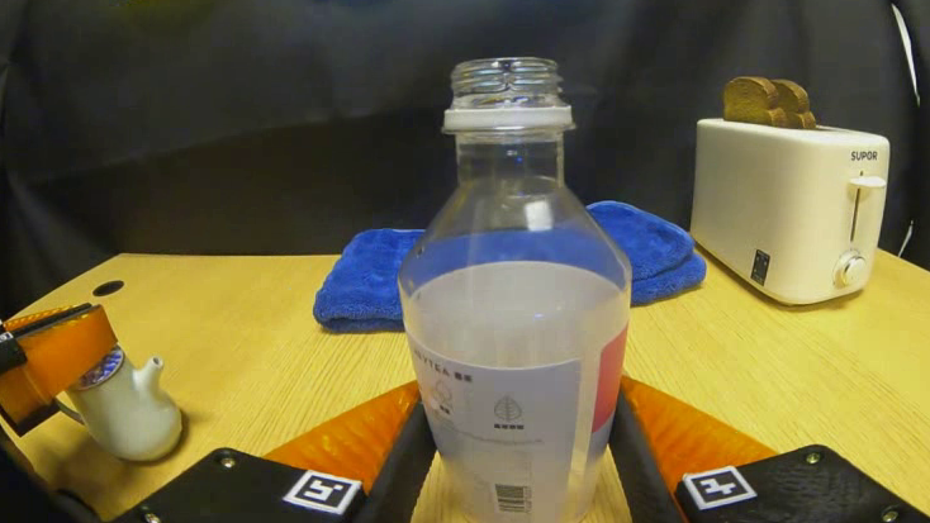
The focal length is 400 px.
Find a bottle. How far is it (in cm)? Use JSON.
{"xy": [517, 272], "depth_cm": 8.3}
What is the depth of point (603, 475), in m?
0.151
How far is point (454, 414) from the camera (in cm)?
8.5
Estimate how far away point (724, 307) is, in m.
0.303
